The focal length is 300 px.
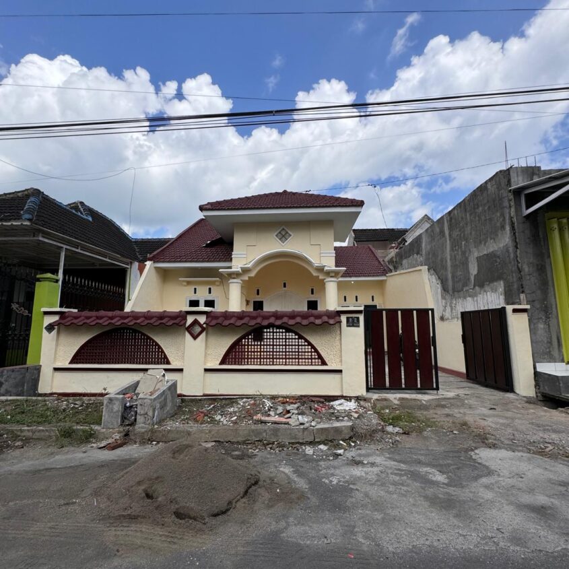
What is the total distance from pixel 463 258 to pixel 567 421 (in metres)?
4.83

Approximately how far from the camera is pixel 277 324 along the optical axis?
235 inches

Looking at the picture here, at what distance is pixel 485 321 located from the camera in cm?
725

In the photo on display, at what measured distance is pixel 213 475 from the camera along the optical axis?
9.62ft

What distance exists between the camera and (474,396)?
6309 mm

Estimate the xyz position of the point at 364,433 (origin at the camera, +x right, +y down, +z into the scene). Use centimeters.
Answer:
(117, 217, 437)

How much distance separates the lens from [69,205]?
11078mm

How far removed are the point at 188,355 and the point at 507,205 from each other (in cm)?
783

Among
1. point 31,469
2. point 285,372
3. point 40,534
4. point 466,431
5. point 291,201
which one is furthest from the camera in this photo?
point 291,201

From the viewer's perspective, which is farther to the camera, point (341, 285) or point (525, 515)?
point (341, 285)

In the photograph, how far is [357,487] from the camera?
9.86 ft

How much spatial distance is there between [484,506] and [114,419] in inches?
190

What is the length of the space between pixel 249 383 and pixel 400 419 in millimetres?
2807

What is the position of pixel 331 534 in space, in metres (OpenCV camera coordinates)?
(0.36, 1.93, 2.32)

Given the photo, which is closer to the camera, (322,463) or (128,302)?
(322,463)

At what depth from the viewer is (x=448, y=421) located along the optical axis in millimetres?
4922

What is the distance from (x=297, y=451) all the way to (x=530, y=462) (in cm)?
279

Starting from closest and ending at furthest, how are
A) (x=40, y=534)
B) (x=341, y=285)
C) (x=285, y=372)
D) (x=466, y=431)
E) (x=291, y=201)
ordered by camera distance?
(x=40, y=534)
(x=466, y=431)
(x=285, y=372)
(x=291, y=201)
(x=341, y=285)

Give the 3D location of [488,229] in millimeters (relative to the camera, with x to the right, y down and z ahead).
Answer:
(5164, -1397, 7598)

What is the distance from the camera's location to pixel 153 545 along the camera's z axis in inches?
86.9

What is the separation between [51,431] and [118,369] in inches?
66.7

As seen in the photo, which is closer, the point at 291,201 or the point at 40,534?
the point at 40,534

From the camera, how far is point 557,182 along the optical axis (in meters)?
6.19
